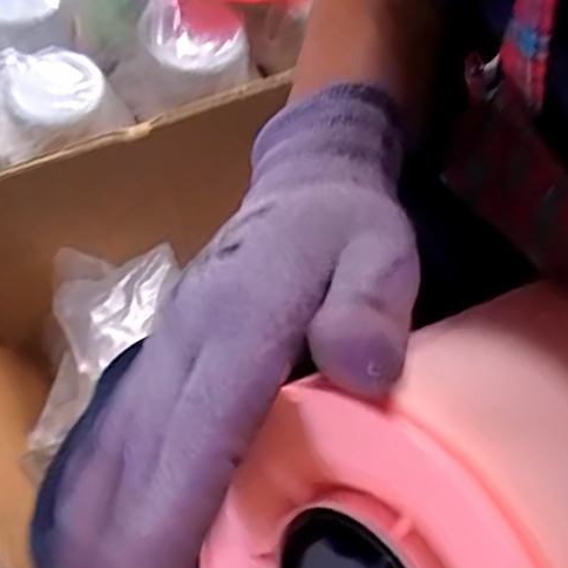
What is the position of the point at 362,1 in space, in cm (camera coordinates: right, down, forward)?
(3.6, -13.0, 34.6)

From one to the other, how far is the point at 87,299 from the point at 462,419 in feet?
1.66

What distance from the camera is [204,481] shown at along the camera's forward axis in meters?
0.20

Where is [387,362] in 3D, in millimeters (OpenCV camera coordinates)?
(25, 19, 183)

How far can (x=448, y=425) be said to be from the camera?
184 mm

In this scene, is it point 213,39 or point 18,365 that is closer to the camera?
point 213,39

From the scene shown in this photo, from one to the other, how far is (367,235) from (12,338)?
60.3 cm

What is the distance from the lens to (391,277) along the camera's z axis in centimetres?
21.2

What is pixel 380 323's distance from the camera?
19.2cm

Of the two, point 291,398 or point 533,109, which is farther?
point 533,109

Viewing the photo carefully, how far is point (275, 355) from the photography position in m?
0.21

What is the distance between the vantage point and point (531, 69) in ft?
0.84

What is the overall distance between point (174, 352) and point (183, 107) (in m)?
0.43

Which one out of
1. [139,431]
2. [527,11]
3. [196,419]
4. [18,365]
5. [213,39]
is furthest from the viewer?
[18,365]

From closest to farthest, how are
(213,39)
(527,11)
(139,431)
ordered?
1. (139,431)
2. (527,11)
3. (213,39)

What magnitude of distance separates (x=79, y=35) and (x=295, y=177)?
0.57 m

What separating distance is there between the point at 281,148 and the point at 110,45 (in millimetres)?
535

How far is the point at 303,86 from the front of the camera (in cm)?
35.5

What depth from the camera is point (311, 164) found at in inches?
10.06

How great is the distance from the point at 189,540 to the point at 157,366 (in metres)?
0.05

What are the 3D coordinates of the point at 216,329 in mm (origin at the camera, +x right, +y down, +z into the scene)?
(-19, 12, 212)

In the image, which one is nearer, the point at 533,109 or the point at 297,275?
the point at 297,275

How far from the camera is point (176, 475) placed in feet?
0.65
